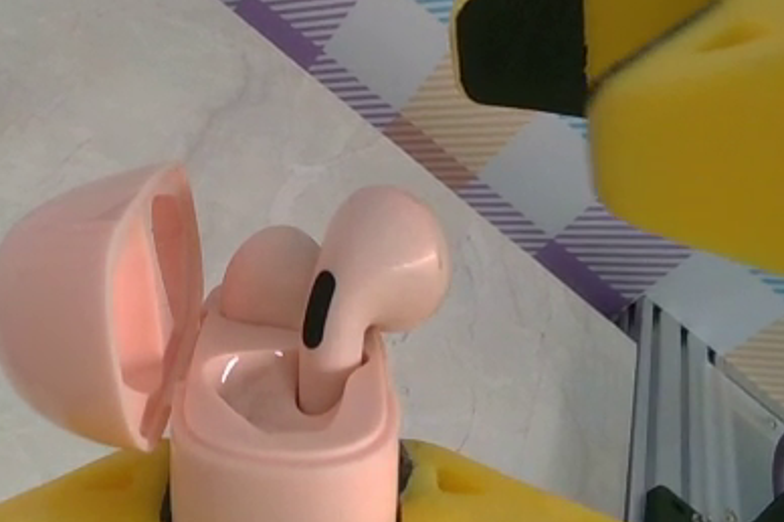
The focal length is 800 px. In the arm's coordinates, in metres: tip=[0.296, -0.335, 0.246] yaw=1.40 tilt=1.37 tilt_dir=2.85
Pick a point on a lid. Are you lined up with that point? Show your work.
Lid: at (79, 310)
Going straight down, the gripper lands at: (286, 491)
Offset right in the picture ≈ -0.033 m
Offset up in the picture ≈ -0.007 m (measured in the arm's xy plane; from this camera angle, the point appears above the landing spot)
Picture right, in the arm's axes = (cos(yaw), sin(yaw)) = (cos(1.40), sin(1.40)) = (0.170, 0.985)
Picture up, in the arm's axes = (-sin(yaw), cos(yaw)) = (-0.985, 0.170)
Move = offset right × picture right + offset up × picture up = -0.033 × (0.170, 0.985) + (-0.007) × (-0.985, 0.170) = (0.001, -0.034) m
Target = tip + move = (0.296, -0.335) + (0.001, -0.034) = (0.297, -0.369) m
Distance to move = √(0.001² + (-0.034)²) = 0.034 m
Lined up (within 0.02 m)? 0.034 ≥ 0.02, so no
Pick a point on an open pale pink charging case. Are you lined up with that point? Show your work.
Open pale pink charging case: at (269, 494)
Going straight down, the gripper lands at: (286, 491)
Offset right in the picture ≈ -0.015 m
Offset up in the picture ≈ -0.017 m
Picture right, in the arm's axes = (cos(yaw), sin(yaw)) = (cos(1.40), sin(1.40)) = (0.170, 0.985)
Picture up, in the arm's axes = (-sin(yaw), cos(yaw)) = (-0.985, 0.170)
Move = offset right × picture right + offset up × picture up = -0.015 × (0.170, 0.985) + (-0.017) × (-0.985, 0.170) = (0.014, -0.018) m
Target = tip + move = (0.296, -0.335) + (0.014, -0.018) = (0.310, -0.353) m
Distance to move = √(0.014² + (-0.018)²) = 0.023 m
Lined up (within 0.02 m)? 0.023 ≥ 0.02, so no
